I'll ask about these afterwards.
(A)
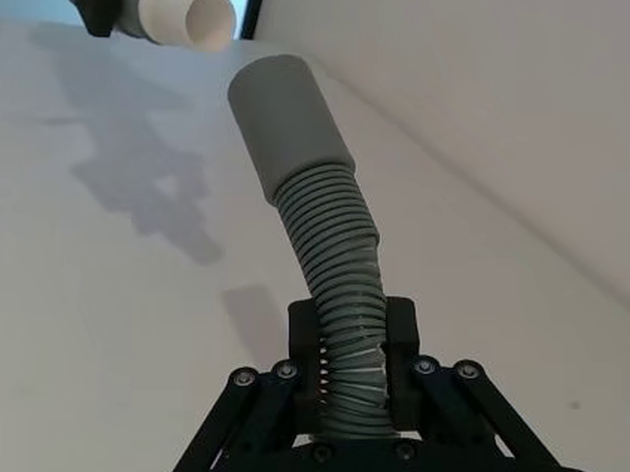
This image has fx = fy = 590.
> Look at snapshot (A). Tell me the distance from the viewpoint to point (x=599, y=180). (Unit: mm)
496 millimeters
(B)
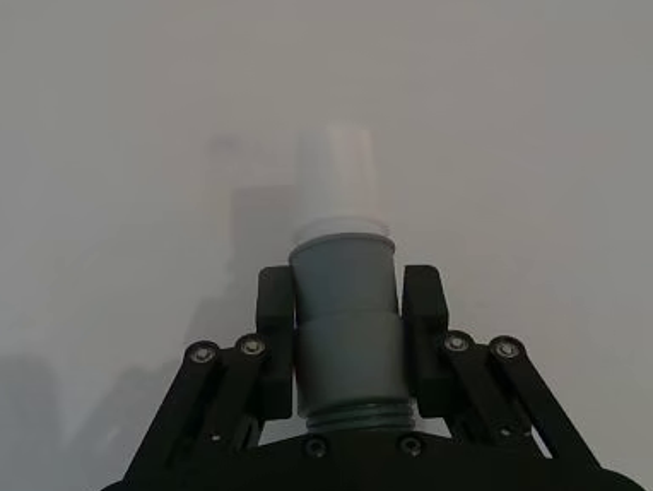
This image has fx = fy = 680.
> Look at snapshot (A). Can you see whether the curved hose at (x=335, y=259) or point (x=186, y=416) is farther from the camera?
Point (x=186, y=416)
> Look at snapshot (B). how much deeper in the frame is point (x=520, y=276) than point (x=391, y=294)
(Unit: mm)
31 millimeters
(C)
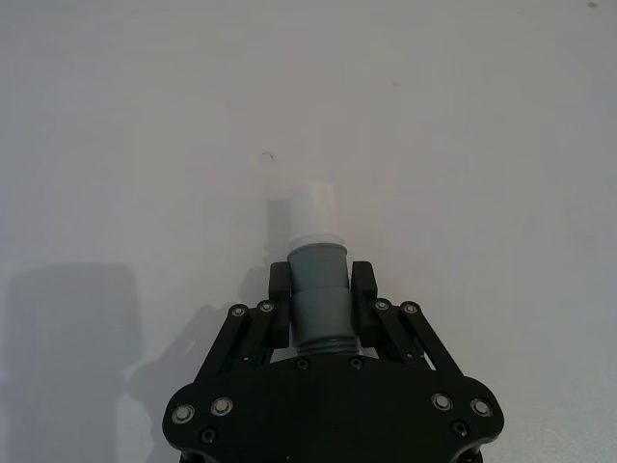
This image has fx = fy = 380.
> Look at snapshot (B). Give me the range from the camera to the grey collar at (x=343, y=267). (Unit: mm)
168 millimeters
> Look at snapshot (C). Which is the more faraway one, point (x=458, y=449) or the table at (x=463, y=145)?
The table at (x=463, y=145)
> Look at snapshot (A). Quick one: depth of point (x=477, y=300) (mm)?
432 millimeters
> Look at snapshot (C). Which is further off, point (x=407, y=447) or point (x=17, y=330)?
Point (x=17, y=330)
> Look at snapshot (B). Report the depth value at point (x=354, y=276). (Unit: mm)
167 millimeters
